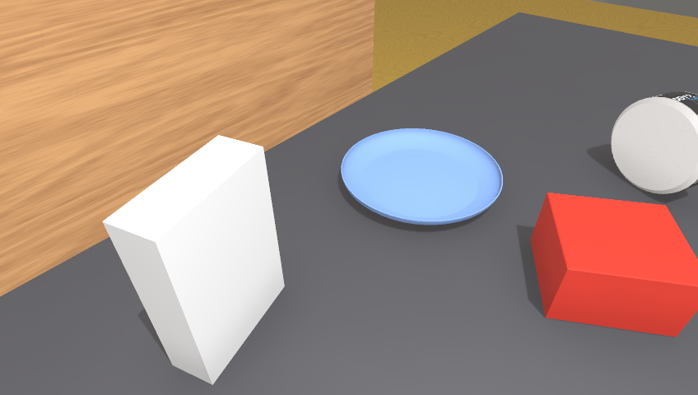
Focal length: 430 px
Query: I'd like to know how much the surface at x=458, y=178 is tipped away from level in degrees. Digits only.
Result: 0
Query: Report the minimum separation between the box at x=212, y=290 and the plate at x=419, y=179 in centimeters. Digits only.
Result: 9.4
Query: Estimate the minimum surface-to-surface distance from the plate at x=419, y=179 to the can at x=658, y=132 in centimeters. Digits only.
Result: 11.2
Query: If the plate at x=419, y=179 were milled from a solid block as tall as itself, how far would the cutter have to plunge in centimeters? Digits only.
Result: 1.3
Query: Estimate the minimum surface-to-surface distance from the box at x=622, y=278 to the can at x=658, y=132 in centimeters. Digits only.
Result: 7.3
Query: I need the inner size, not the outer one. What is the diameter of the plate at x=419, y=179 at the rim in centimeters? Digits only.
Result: 14.4
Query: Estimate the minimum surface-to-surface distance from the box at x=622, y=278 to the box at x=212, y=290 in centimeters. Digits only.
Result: 17.9
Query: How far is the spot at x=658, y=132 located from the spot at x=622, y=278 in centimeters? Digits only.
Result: 18.1
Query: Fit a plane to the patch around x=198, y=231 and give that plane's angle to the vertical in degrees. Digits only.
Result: 0
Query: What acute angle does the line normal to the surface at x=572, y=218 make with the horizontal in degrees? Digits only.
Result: 90
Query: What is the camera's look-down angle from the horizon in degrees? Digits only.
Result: 39
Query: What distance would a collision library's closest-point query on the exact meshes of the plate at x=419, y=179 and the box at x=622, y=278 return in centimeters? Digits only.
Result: 3.8
